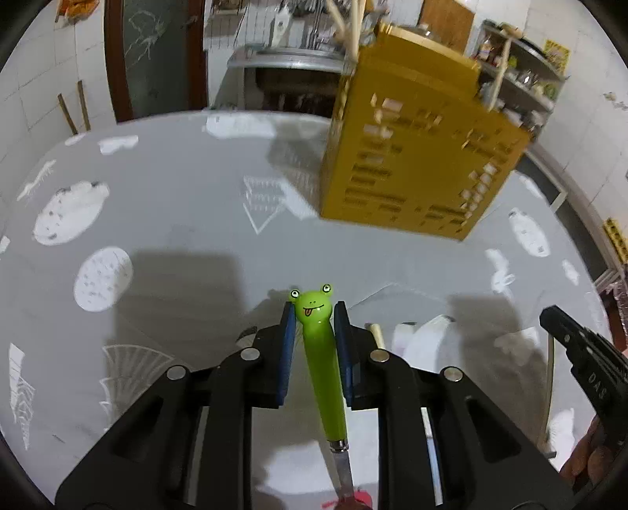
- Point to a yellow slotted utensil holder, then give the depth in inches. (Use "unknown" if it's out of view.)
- (x=412, y=169), 6.2 in
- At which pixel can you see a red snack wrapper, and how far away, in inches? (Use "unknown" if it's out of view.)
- unknown
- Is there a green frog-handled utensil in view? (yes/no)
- yes
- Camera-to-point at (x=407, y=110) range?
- 4.8 in
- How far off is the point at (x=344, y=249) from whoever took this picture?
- 7.2 in
